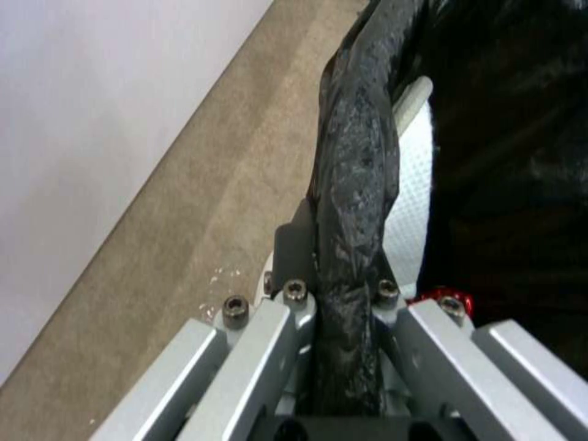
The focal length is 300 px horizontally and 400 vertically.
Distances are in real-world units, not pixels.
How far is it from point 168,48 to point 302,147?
1.162ft

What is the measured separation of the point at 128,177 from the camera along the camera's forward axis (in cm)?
53.7

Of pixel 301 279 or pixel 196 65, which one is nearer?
pixel 301 279

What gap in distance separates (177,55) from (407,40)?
1.732 feet

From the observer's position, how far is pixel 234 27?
30.04 inches

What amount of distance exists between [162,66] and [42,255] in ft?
0.944

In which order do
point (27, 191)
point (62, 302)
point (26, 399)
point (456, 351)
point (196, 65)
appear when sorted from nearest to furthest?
point (456, 351)
point (27, 191)
point (26, 399)
point (62, 302)
point (196, 65)

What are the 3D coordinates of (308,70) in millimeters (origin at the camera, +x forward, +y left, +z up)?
(902, -45, 335)

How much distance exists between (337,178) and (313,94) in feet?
2.639

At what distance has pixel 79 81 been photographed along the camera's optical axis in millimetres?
368

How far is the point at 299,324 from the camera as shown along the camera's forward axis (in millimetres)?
94

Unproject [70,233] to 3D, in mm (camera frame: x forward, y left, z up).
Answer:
(444, 333, -16)

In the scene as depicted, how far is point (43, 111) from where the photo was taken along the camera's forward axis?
0.335 meters

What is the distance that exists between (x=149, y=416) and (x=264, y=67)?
0.873 meters

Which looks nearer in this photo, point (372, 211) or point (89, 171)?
point (372, 211)

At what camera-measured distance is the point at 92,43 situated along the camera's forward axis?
365 mm

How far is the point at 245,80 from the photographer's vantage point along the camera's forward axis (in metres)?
0.816

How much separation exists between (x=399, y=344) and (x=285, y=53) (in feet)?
3.003

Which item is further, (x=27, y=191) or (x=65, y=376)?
(x=65, y=376)

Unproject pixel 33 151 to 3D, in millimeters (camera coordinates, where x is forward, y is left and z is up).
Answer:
(341, 298, 58)

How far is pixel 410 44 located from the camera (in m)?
0.136

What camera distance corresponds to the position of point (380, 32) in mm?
121

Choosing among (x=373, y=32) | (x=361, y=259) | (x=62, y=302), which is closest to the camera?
(x=361, y=259)
